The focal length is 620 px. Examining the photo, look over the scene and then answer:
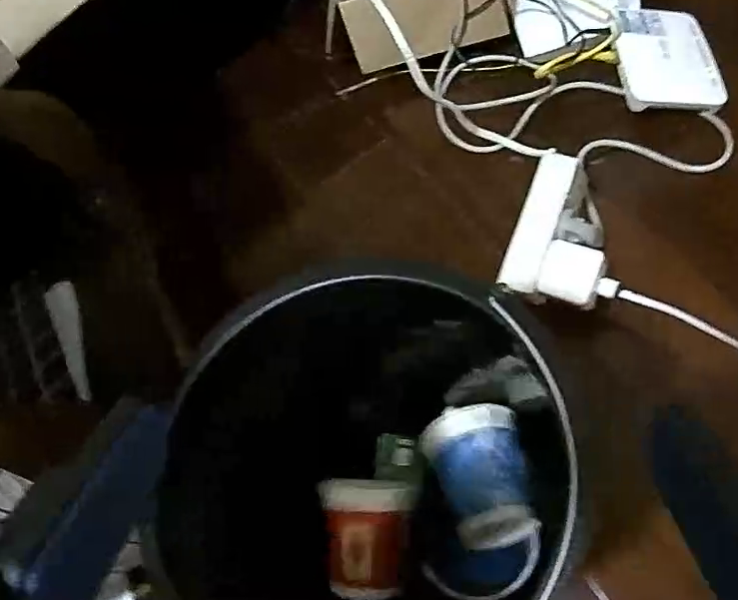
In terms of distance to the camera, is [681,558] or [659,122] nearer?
[681,558]

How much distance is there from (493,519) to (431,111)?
0.50 meters

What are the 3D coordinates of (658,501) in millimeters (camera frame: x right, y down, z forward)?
(227, 167, 433)

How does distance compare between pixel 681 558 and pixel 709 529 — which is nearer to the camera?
pixel 709 529

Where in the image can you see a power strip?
(551, 241)

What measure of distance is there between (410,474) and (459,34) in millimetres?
518

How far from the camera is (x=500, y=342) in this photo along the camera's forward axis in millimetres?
350

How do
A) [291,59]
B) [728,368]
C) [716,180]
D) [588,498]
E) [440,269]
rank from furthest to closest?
1. [291,59]
2. [716,180]
3. [728,368]
4. [440,269]
5. [588,498]

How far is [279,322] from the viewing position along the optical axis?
358 millimetres

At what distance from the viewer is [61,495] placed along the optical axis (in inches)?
3.28

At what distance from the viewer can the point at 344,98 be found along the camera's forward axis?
2.527ft

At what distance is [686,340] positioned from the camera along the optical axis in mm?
479

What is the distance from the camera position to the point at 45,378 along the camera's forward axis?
611mm

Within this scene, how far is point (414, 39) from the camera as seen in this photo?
697 mm

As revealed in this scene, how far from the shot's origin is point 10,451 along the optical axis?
26.5 cm

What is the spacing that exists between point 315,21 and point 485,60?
0.32m

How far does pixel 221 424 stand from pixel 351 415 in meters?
0.12

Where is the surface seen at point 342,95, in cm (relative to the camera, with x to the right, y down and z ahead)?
(-3.7, -26.8, 77.7)
